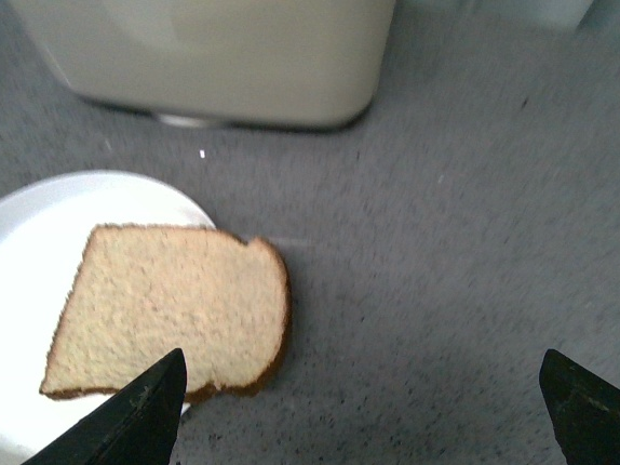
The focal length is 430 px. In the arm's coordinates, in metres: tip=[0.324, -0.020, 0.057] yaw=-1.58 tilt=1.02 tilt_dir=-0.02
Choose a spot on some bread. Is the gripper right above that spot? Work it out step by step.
Bread: pixel (158, 289)
Spot straight below the gripper: (323, 441)
Gap right in the picture ≈ -0.099 m
Gap up in the picture ≈ 0.077 m
Picture right, in the arm's axes = (cos(yaw), sin(yaw)) = (cos(-1.58), sin(-1.58)) = (-0.009, -1.000)
Picture up, in the arm's axes = (-sin(yaw), cos(yaw)) = (1.000, -0.009)
Move = gap right × picture right + gap up × picture up = -0.099 × (-0.009, -1.000) + 0.077 × (1.000, -0.009) = (0.078, 0.098) m
Target = tip + move = (0.324, -0.020) + (0.078, 0.098) = (0.402, 0.078) m
Length of the move = √(0.078² + 0.098²) = 0.125 m
Lined up (within 0.02 m)? 0.125 ≥ 0.02, so no
